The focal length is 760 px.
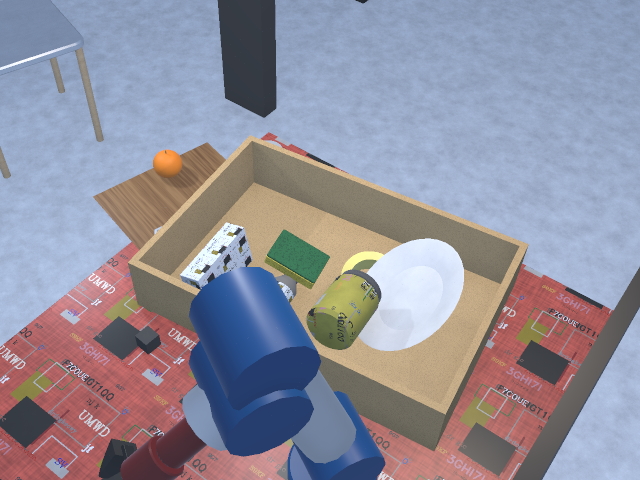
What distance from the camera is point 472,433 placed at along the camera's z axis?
1.260 meters

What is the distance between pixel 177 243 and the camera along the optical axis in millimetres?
1438

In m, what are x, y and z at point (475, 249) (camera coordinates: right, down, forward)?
(0.296, 0.018, 1.445)

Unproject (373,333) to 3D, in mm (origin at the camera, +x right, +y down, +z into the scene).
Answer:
(91, 159, 1294)

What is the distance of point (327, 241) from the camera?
1.534 meters

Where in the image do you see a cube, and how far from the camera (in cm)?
(148, 340), 132.8 cm

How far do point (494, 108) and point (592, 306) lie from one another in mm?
1945

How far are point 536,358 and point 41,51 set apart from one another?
2.058m

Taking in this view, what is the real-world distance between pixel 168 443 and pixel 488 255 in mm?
766

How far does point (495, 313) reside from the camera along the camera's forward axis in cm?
128.9

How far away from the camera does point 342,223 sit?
1.569 meters

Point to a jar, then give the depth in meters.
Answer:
(344,309), 1.223 meters

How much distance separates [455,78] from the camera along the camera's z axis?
3.389m

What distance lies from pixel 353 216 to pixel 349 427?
1.917ft

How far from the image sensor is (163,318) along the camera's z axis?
1398 mm

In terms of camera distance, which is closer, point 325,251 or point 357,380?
point 357,380

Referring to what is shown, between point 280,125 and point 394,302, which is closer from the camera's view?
point 394,302

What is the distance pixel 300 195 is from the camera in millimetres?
1595
